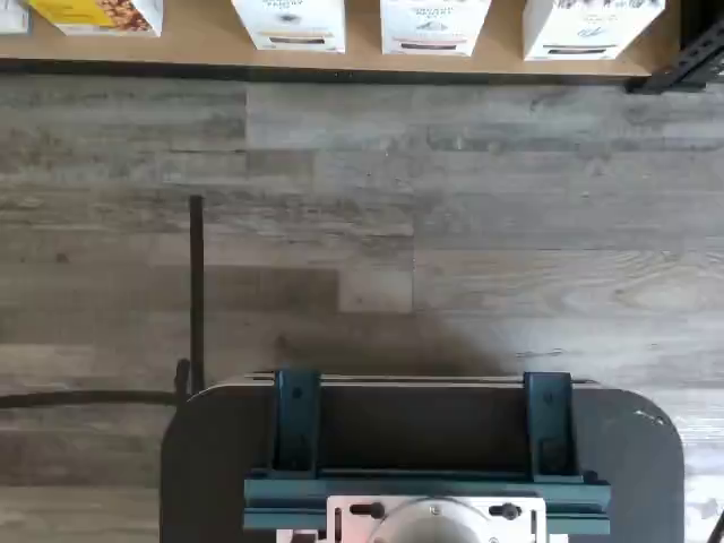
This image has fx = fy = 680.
What's the length of the vector from the surface at <325, 278> to the surface at <182, 494>? 42.3 cm
Can you measure the dark mount near <419, 454> to the surface at <577, 406>? 15.6 cm
is the surface at <8, 197> closer than 61 cm to the camera No
